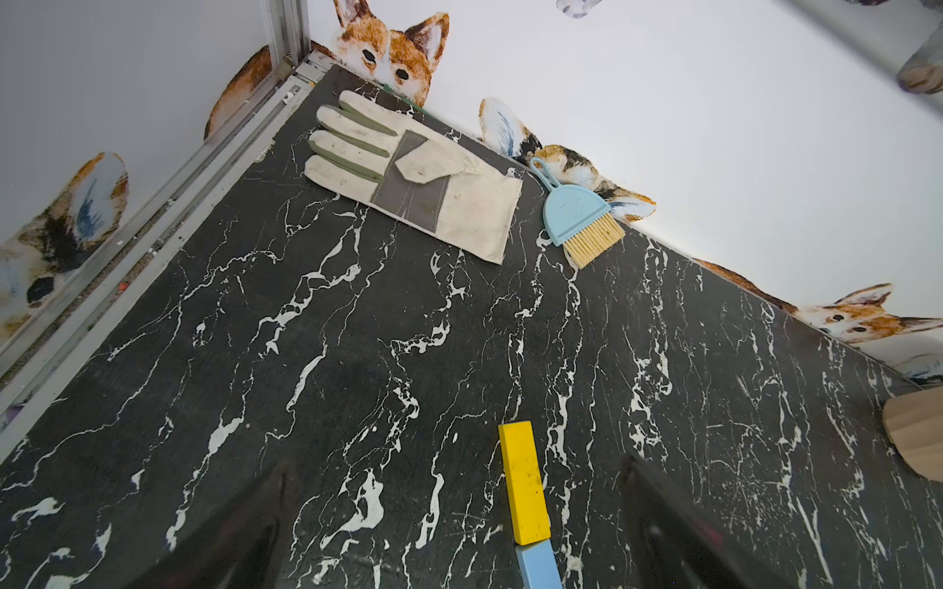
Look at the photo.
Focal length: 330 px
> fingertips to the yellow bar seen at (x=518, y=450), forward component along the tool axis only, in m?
0.145
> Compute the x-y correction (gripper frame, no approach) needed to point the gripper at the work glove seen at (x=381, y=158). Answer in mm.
left 94, up 40
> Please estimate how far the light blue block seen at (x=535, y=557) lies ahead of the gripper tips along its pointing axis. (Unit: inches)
3.5
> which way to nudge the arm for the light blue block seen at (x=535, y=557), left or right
right
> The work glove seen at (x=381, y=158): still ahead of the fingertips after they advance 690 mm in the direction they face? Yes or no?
No
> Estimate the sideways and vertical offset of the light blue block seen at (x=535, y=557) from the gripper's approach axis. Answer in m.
right 0.062, down 0.225
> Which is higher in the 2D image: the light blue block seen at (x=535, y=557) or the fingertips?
The fingertips
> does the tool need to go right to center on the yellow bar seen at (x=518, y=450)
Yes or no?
Yes
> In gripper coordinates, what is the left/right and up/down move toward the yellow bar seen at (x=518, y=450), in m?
right 0.053, down 0.175
